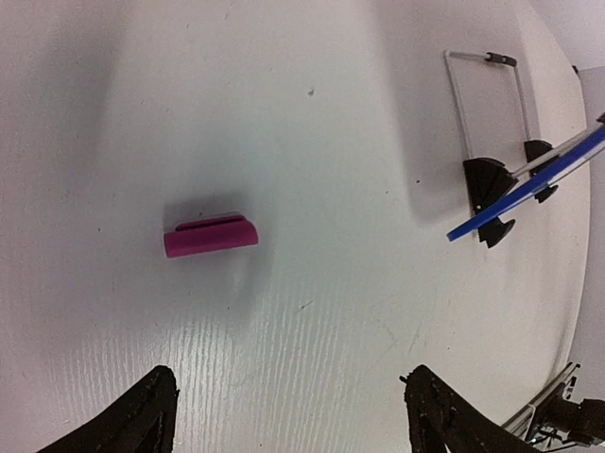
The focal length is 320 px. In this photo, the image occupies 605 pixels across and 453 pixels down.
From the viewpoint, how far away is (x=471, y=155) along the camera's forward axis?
24.6 cm

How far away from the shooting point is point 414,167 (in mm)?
210

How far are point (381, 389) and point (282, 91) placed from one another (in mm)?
207

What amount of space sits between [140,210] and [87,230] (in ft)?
0.086

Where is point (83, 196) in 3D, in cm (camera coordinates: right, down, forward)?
(-9.2, -1.0, 12.0)

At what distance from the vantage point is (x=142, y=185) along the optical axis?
0.132 meters

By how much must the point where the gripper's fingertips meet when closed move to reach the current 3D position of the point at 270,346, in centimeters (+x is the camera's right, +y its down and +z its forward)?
(-1.3, 1.6, 7.0)

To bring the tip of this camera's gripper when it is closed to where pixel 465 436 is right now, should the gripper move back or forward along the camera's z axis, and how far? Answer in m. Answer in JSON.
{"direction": "back", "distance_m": 0.039}

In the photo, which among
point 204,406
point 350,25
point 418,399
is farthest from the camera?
point 350,25

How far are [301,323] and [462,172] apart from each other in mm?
180

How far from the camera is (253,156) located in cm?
15.7

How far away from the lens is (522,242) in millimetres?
307

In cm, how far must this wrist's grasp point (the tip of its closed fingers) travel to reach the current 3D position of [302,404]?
10.1

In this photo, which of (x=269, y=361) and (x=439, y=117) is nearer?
(x=269, y=361)

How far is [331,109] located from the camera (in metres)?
0.177

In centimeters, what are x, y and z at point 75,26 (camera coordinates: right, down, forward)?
(-10.6, -9.3, 11.0)

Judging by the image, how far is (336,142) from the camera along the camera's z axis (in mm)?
179

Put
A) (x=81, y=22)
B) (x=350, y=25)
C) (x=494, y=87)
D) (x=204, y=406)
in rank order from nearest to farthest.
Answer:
(x=81, y=22) → (x=204, y=406) → (x=350, y=25) → (x=494, y=87)

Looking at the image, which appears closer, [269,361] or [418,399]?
[418,399]

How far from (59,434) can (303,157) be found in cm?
20.1

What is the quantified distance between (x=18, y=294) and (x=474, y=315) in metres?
0.333

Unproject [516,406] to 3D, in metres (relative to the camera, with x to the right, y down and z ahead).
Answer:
(0.347, 0.290, 0.361)

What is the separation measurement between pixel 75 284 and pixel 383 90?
8.23 inches

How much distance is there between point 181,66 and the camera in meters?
0.137

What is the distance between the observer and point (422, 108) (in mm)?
215

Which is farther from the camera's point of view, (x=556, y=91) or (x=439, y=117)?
(x=556, y=91)

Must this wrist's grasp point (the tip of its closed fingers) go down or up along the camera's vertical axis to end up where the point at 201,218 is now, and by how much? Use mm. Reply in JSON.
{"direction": "up", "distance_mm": 53}
